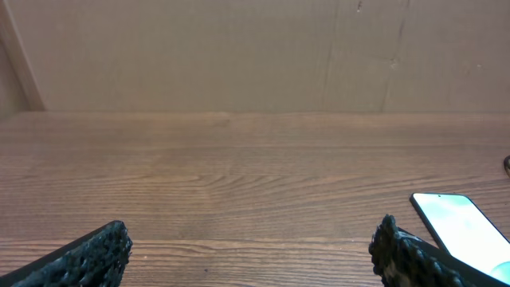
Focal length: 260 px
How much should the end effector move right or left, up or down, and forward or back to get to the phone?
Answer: 9.6 inches to the right, 6.0 inches down, 5.9 inches forward
